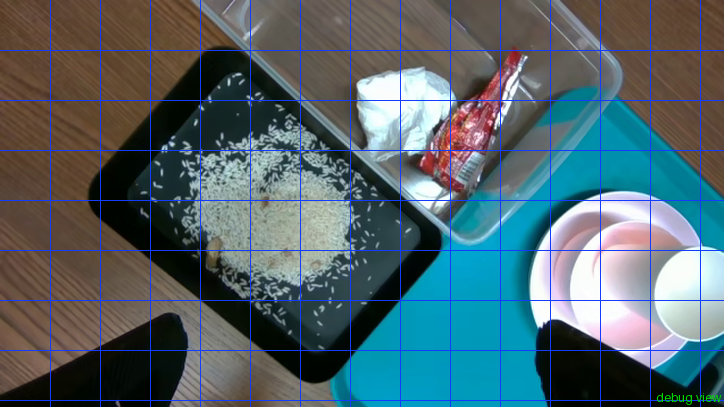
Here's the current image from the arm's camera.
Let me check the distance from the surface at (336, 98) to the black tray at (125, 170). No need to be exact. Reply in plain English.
The straight-line distance between the surface at (336, 98) and the black tray at (125, 170) is 20 centimeters.
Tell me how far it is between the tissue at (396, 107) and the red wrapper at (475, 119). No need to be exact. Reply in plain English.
Measured point to point, the tissue at (396, 107) and the red wrapper at (475, 119) are 7 centimeters apart.
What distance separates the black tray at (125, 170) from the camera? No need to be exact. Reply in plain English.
The photo places the black tray at (125, 170) at a depth of 33 centimeters.
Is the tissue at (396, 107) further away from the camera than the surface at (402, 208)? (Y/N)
N
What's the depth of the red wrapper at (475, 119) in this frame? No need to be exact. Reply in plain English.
The depth of the red wrapper at (475, 119) is 32 centimeters.
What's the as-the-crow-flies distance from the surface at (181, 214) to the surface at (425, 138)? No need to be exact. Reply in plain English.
Taking depth into account, the surface at (181, 214) and the surface at (425, 138) are 24 centimeters apart.
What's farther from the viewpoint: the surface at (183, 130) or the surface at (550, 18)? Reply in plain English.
From the camera's viewpoint, the farther of the surface at (183, 130) and the surface at (550, 18) is the surface at (183, 130).
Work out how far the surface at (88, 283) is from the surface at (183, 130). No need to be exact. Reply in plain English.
The segment joining the surface at (88, 283) and the surface at (183, 130) has a length of 18 centimeters.
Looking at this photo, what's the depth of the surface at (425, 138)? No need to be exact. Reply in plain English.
The surface at (425, 138) sits 33 centimeters from the camera.
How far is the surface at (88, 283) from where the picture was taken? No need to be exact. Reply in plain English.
The surface at (88, 283) is at a depth of 35 centimeters.
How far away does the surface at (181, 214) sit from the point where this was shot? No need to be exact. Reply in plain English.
The distance between the lens and the surface at (181, 214) is 35 centimeters.
